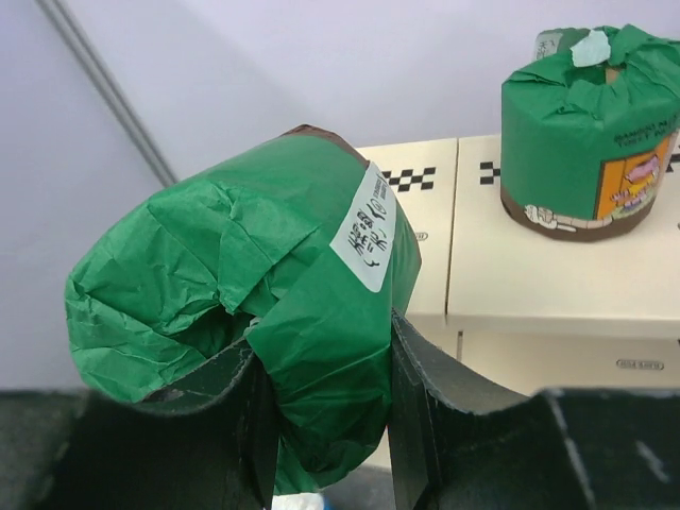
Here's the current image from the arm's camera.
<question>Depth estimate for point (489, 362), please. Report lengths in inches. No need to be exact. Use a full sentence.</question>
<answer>Relative to the camera, point (489, 362) sits at a depth of 19 in.</answer>
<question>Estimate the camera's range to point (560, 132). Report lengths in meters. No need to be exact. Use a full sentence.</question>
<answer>Seen from the camera, point (560, 132) lies at a depth of 0.26 m.</answer>
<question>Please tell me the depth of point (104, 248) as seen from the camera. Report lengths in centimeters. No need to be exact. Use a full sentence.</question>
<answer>The estimated depth of point (104, 248) from the camera is 12 cm.</answer>
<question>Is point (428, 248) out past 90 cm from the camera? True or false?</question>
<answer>False</answer>
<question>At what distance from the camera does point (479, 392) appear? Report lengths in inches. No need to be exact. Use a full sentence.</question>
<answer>Point (479, 392) sits 3 in from the camera.</answer>
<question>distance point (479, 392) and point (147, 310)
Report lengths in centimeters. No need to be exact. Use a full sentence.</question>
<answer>The vector from point (479, 392) to point (147, 310) has a length of 10 cm.</answer>
